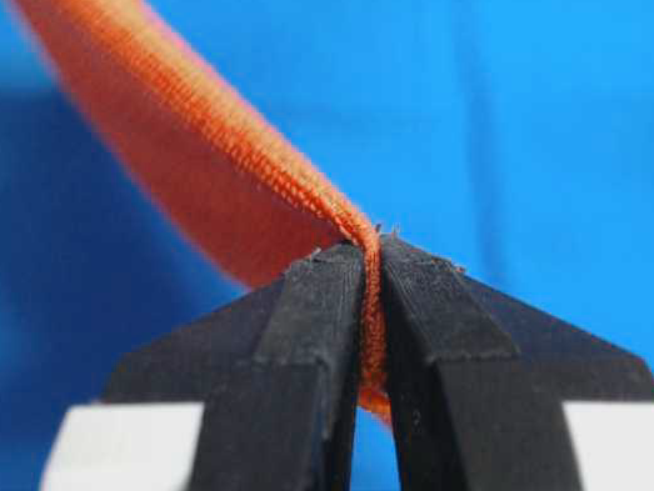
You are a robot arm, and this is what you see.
Does the camera see the spot at pixel 200,8 from a shorter distance than the spot at pixel 579,266?
no
Quick check: how far is the spot at pixel 200,8 from the spot at pixel 434,134 in m?
The distance separating the spot at pixel 200,8 and the spot at pixel 434,134 is roughly 0.139 m.
what depth is the spot at pixel 608,206 at
Measure in m.
The depth of the spot at pixel 608,206 is 0.368 m.
What is the depth value of the spot at pixel 434,134 in m?
The spot at pixel 434,134 is at a depth of 0.381 m.
Along the viewing direction, how far away is the spot at pixel 608,195 in m?
Along the camera's viewing axis, the spot at pixel 608,195 is 0.371 m out.
